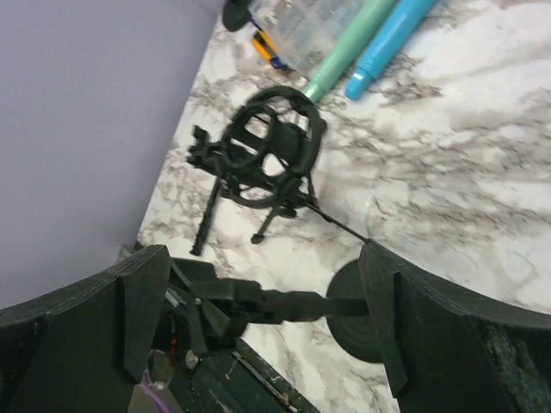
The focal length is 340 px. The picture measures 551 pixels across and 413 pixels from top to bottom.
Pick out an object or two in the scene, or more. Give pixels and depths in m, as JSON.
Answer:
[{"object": "short round-base stand", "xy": [353, 314], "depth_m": 0.328}]

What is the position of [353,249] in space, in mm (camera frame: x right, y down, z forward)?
(88, 48, 395)

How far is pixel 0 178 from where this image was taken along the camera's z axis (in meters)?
0.601

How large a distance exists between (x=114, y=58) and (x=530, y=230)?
0.736 metres

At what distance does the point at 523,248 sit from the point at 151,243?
0.642 meters

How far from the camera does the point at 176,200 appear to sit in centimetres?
68.5

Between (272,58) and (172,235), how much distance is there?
37.4 cm

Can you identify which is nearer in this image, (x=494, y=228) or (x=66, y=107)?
(x=494, y=228)

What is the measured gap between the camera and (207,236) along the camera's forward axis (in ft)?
1.928

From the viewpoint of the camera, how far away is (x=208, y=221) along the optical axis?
0.586 metres

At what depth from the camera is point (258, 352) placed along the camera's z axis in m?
0.455

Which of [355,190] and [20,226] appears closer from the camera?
[355,190]

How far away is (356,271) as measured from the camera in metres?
0.371

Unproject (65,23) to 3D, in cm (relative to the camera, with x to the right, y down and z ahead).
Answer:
(-38.2, -33.3, 60.3)

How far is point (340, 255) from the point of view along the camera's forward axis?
405mm

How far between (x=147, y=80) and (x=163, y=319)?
0.494 meters

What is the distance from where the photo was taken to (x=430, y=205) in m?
0.347

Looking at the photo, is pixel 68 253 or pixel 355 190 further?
pixel 68 253
